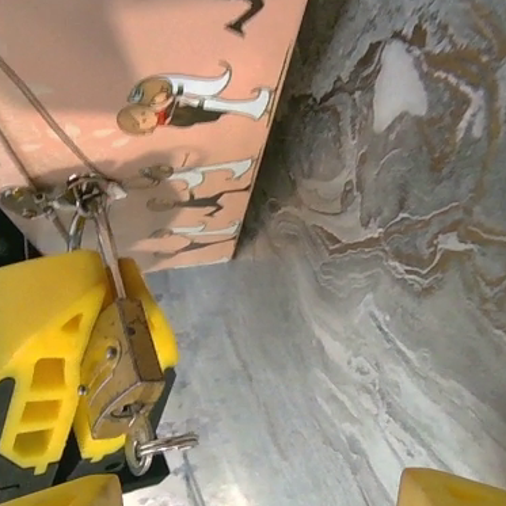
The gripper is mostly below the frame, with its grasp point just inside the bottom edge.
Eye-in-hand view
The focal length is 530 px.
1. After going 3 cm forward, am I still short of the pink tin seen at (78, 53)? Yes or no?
yes
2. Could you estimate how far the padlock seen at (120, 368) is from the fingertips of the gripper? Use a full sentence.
Measured at the fingertips, my distance to the padlock seen at (120, 368) is 5.4 cm.
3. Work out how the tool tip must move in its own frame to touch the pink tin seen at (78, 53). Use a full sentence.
The fingertips will meet the pink tin seen at (78, 53) after a gripper-frame move of 3.8 cm to the left, 7.1 cm up and 5.1 cm forward.
